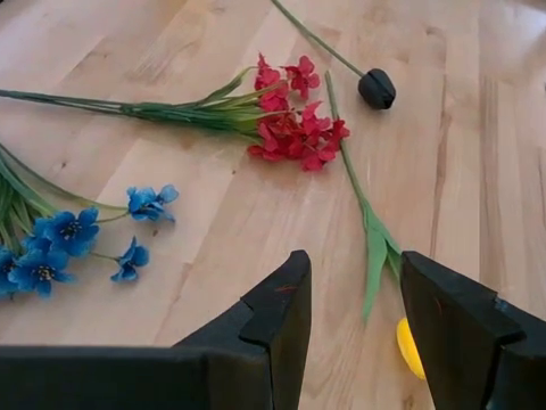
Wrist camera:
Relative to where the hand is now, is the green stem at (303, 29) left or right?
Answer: left
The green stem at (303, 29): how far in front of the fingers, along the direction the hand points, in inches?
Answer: 16.2 inches
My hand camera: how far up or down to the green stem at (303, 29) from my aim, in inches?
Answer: up by 4.3 inches
